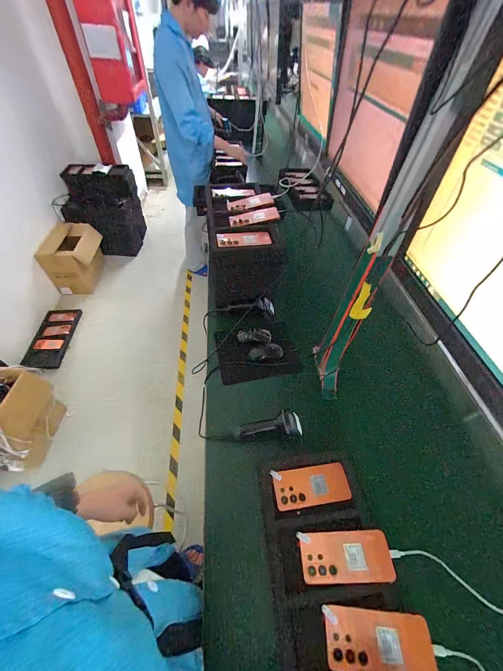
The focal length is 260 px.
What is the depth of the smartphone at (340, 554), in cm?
50.9
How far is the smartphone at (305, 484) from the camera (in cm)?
58.8
